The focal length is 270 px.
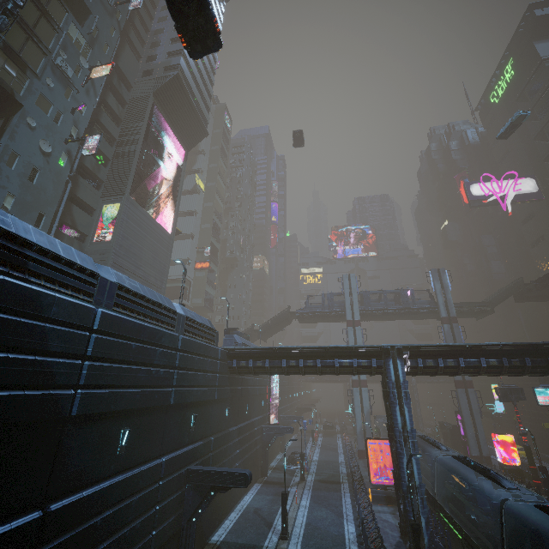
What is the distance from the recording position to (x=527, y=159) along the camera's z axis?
6175cm

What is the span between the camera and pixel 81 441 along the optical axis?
30.7 feet

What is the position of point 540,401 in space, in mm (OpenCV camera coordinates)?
(23500, 11163, 24219)

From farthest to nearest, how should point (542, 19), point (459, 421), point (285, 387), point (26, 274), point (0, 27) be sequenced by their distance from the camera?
point (542, 19), point (285, 387), point (459, 421), point (0, 27), point (26, 274)

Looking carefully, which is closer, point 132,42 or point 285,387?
point 132,42

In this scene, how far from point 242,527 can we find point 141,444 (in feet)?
42.5

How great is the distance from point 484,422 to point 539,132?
62.5 m

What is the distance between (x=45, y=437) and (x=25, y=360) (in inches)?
101

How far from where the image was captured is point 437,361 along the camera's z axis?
63.7 ft

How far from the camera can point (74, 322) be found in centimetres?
915

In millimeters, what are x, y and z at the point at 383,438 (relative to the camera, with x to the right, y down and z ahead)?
(9920, 15017, 25094)

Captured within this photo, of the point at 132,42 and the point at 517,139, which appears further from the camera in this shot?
the point at 517,139

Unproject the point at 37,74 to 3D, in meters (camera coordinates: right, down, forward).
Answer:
(-18.32, -15.47, 21.20)

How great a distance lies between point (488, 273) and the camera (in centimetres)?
7281

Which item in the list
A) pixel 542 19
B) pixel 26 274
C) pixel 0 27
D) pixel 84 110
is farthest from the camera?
pixel 542 19

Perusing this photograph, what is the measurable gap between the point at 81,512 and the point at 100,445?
1867mm

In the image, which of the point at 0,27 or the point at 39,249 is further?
the point at 0,27

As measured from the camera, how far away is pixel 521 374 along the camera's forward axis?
18844 millimetres

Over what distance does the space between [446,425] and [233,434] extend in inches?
1554

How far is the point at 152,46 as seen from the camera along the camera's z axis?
37812mm

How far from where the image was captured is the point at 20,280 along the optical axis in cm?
800

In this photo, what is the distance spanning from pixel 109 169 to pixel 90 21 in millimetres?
13598

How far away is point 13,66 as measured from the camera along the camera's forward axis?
64.7 feet
